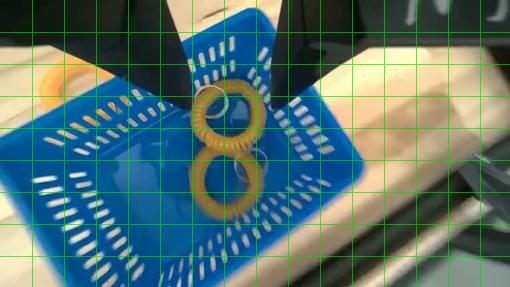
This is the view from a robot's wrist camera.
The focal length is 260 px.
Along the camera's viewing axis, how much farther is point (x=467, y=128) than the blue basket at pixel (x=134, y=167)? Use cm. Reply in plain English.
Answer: Subtracting the depth of the blue basket at pixel (x=134, y=167) from that of point (x=467, y=128) gives 4.2cm.
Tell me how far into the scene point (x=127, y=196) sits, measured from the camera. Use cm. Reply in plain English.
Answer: The depth of point (x=127, y=196) is 17.1cm.
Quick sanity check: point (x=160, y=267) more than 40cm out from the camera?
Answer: Nope.
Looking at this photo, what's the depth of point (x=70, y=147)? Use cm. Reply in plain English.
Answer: The distance between the lens and point (x=70, y=147) is 14.8cm.
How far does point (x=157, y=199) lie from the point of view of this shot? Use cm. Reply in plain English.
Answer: Point (x=157, y=199) has a depth from the camera of 17.4cm.
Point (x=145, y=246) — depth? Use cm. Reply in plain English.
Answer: From the viewpoint of this photo, point (x=145, y=246) is 16.8cm away.
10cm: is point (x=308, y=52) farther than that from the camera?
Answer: Nope.
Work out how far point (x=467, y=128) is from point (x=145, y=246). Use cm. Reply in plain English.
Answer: Taking depth into account, point (x=467, y=128) and point (x=145, y=246) are 27.0cm apart.
